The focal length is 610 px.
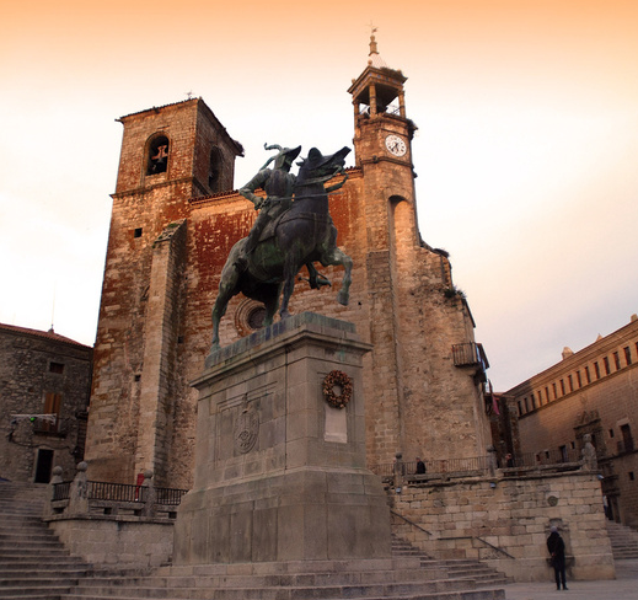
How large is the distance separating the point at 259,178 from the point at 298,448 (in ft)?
15.5

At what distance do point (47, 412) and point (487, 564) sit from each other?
23393mm

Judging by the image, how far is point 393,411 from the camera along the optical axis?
21905 mm

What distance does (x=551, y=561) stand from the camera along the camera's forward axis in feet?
42.1

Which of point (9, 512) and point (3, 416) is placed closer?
point (9, 512)

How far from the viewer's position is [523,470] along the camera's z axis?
17.9 metres

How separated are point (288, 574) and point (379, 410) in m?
15.7

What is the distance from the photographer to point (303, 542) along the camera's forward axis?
7194 millimetres

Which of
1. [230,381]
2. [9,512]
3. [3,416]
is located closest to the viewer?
[230,381]

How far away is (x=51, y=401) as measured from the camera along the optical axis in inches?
1201

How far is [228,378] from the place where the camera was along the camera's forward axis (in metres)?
9.90

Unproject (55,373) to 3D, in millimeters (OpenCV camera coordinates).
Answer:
(-13838, 3848, 31419)

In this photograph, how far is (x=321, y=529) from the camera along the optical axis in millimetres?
7354

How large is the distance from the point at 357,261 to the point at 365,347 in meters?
16.0

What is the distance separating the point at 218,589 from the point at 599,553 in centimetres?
1329

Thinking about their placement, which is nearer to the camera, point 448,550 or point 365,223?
point 448,550

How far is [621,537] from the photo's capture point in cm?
2232

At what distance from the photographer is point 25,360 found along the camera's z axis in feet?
100

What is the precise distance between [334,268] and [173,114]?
1282cm

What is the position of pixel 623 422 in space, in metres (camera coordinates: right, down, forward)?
(18.95, 7.62, 37.57)

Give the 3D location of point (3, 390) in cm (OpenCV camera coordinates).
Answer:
(-1556, 445, 2933)

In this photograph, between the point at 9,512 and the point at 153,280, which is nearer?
the point at 9,512

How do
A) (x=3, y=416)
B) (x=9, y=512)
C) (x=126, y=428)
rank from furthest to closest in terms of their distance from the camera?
(x=3, y=416) > (x=126, y=428) > (x=9, y=512)
